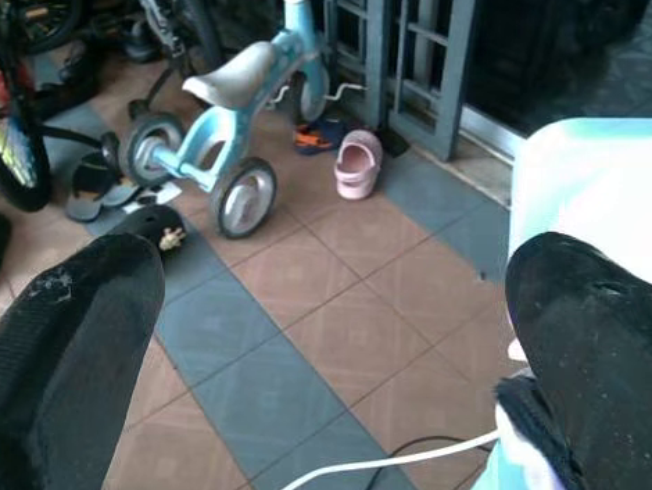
In this photo, does pixel x=246, y=447 lie less than 200 centimeters from the point the shot was taken from?
yes

Depth estimate for pixel x=537, y=253, please. Answer in cm.
10

Check whether pixel x=475, y=356 lies at a greater depth than pixel x=28, y=201.
no

I want to know how far pixel x=642, y=399 is from the camera. Answer in cm.
7

